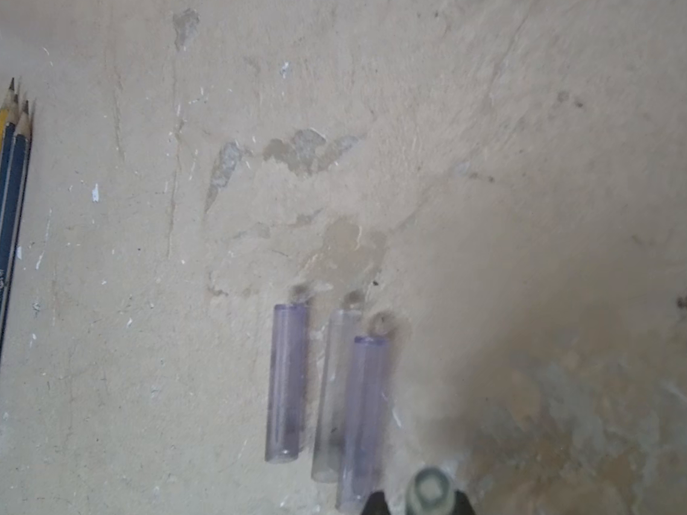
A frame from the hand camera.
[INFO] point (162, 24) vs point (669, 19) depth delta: 4.7 inches
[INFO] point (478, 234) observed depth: 4.4 inches
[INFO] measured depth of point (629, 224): 3.5 inches
